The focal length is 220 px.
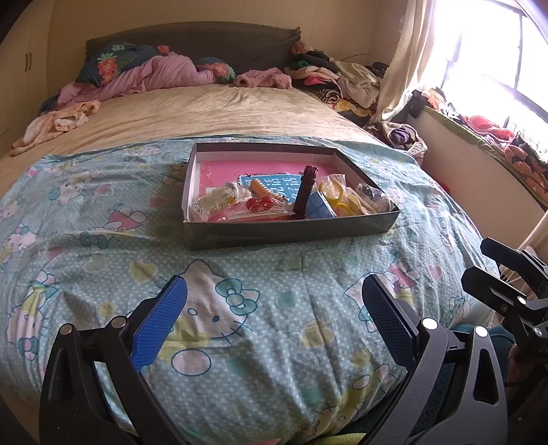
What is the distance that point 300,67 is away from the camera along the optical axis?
4.857 feet

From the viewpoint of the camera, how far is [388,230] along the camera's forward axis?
1.021 feet

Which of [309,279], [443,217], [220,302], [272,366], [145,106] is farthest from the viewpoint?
[145,106]

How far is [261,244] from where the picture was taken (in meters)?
0.249

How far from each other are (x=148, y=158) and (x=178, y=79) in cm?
116.4

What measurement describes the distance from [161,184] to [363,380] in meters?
0.377

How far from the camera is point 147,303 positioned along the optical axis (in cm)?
7.8

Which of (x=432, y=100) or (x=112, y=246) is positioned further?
(x=432, y=100)

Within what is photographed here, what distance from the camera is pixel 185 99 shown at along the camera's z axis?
83.3cm

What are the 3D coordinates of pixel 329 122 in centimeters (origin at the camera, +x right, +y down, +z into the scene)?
(23.1, -41.6, 80.8)

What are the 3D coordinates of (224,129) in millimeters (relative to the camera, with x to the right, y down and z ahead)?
(-135, -253, 537)

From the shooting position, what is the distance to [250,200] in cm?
26.6

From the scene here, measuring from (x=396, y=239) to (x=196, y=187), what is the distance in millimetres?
327

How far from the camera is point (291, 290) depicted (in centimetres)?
22.0

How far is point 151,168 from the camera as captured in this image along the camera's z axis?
1.115ft

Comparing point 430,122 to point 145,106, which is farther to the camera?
point 430,122

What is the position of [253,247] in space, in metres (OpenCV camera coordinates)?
(-0.023, 0.028, 0.243)

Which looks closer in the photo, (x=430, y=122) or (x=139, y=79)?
(x=139, y=79)

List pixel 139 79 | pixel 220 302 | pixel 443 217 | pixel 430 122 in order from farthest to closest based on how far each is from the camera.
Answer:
pixel 430 122
pixel 139 79
pixel 443 217
pixel 220 302

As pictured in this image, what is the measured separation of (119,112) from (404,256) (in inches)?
42.14

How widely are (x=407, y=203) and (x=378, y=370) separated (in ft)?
1.115

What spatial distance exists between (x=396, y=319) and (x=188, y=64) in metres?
1.664

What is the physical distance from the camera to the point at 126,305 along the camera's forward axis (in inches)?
6.43
